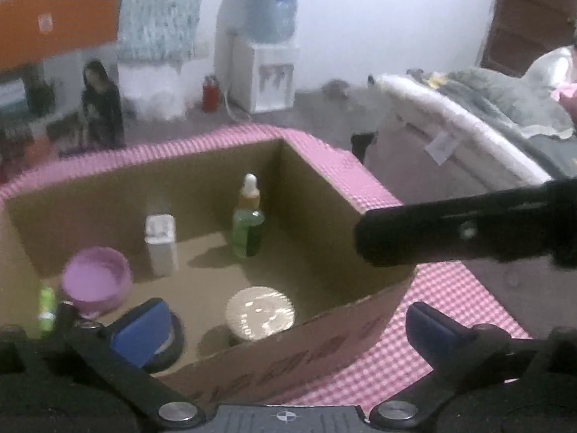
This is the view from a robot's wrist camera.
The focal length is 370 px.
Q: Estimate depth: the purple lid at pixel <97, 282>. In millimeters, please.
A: ~329 millimeters
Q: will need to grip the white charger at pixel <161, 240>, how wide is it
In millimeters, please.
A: ~29 millimeters
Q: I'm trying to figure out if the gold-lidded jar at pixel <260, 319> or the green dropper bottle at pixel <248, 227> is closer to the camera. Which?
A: the gold-lidded jar
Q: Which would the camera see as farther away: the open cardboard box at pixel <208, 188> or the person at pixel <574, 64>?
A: the person
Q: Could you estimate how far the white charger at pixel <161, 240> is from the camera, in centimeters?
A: ~34.1 centimeters
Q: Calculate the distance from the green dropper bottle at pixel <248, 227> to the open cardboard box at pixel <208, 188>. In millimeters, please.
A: ~60 millimeters
